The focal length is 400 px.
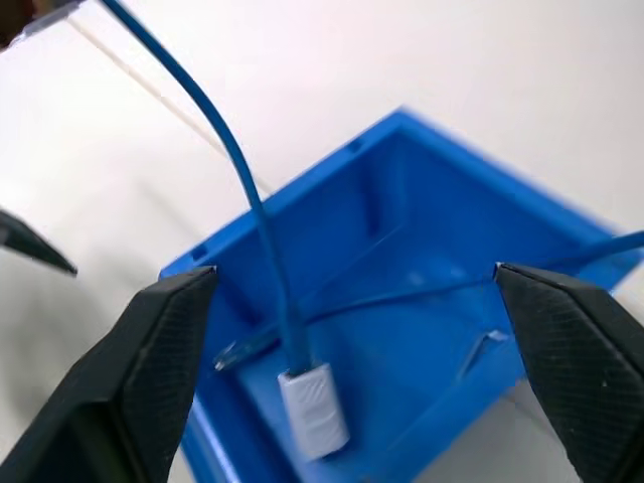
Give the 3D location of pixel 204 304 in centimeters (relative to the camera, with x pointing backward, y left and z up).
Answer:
(-9.0, 2.5, -1.4)

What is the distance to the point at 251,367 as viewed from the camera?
21.1cm

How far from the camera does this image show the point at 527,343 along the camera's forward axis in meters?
0.087

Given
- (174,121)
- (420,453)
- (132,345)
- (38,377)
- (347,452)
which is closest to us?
(132,345)

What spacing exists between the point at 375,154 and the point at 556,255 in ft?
0.299

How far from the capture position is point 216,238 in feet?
0.593

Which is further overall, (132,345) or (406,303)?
(406,303)

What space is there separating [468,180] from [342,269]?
8.8 cm

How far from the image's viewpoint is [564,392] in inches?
2.92

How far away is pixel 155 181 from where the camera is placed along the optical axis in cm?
33.6

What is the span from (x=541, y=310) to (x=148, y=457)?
78 mm

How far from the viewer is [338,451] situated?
0.180 meters

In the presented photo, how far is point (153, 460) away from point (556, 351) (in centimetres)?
7.5

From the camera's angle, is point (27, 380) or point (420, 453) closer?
point (420, 453)

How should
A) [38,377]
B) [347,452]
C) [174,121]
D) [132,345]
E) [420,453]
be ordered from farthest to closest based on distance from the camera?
[174,121] → [38,377] → [347,452] → [420,453] → [132,345]

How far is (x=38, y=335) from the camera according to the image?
268 mm

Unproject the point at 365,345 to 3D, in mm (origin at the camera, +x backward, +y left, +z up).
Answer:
(-205, -25, -54)

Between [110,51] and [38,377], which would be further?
[110,51]

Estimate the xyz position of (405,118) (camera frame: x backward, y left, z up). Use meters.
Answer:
(-0.197, -0.044, 0.061)

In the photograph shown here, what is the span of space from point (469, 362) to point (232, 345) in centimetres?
12.1

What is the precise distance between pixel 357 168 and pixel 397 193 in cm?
3.7

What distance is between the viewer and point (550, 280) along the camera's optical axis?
0.263ft

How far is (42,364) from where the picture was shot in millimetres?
254
